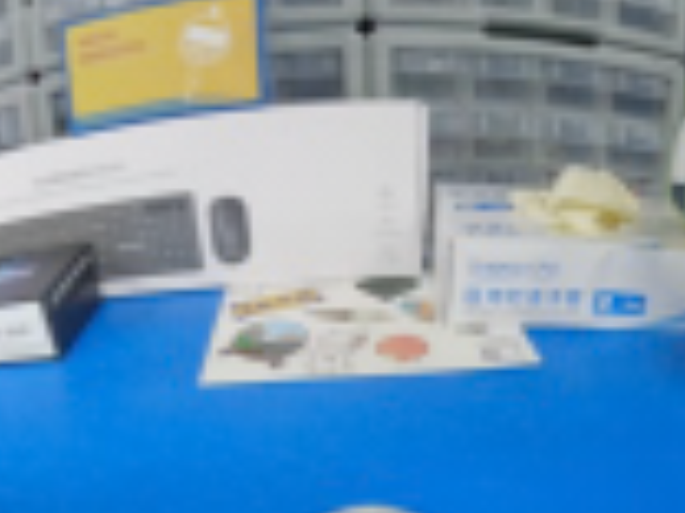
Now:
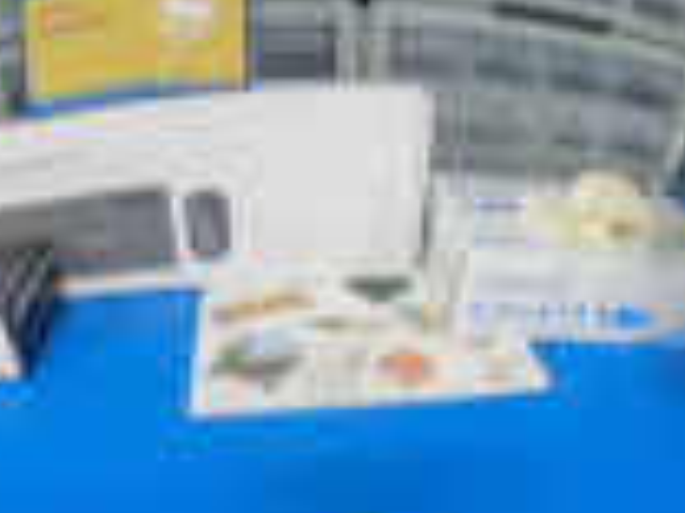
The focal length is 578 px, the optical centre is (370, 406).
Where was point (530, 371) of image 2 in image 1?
[523, 351]
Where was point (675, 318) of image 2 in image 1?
[670, 304]
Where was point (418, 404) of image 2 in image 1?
[412, 378]
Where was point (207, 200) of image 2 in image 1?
[228, 206]
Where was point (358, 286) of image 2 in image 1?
[367, 285]
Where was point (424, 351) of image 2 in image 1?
[422, 335]
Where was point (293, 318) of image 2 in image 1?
[303, 310]
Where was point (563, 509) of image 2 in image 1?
[545, 465]
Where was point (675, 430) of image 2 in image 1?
[668, 403]
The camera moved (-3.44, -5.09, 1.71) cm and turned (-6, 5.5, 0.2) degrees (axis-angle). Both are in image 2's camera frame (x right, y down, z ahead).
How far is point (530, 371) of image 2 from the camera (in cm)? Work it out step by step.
In image 1: (523, 351)
Lens distortion: small
Corrected for the turn = (523, 351) rotated by (6, -5.5, -0.2) degrees = (466, 290)
Shift in y = 290 - 371 = -81 px
Pixels from centre = 290 - 406 = -116 px
Depth = (focal length * move down - pixels from centre * move ahead) / shift = (578 * (-5.09) - (-116) * 1.71) / (-81) = (-2942.02 - (-198.36)) / (-81) = -2743.66 / (-81) = 33.9 cm
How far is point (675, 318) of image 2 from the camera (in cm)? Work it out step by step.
In image 1: (670, 304)
Lens distortion: too large to triangulate
Estimated depth ~ 36.1 cm
